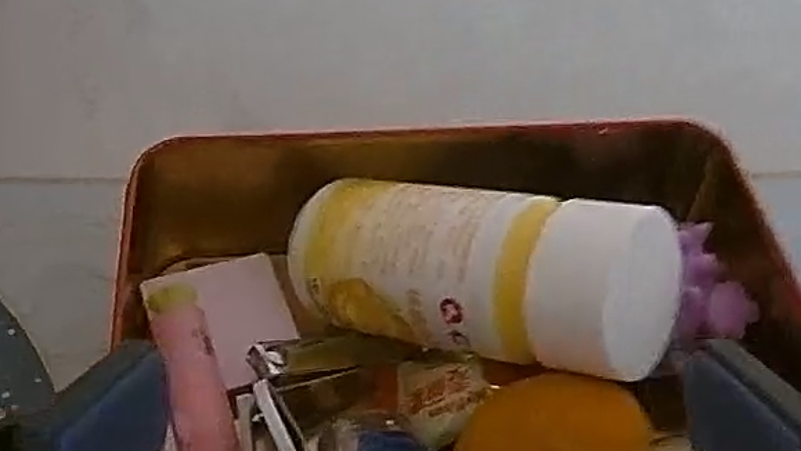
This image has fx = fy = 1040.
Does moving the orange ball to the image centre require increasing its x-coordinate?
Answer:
no
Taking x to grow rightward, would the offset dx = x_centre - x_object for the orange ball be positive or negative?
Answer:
negative
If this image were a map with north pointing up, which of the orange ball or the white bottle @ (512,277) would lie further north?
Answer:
the white bottle
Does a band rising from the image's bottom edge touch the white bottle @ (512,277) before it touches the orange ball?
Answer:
no
